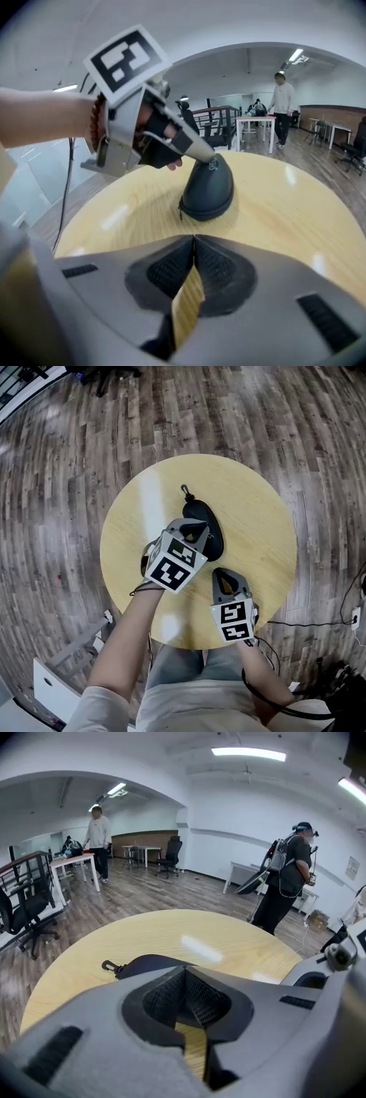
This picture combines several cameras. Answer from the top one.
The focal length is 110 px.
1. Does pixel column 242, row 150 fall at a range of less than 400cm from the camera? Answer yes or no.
Yes.
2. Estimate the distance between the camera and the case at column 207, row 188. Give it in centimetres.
About 14.2cm.
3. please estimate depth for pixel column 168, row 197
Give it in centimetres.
About 21.4cm.
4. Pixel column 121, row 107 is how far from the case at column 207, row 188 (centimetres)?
About 13.5cm.
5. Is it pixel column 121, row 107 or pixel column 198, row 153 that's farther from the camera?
Pixel column 198, row 153.
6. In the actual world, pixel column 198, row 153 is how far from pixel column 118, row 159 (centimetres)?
About 9.7cm.
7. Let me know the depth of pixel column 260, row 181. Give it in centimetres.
About 18.4cm.
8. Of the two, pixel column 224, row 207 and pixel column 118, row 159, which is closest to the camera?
Pixel column 118, row 159.
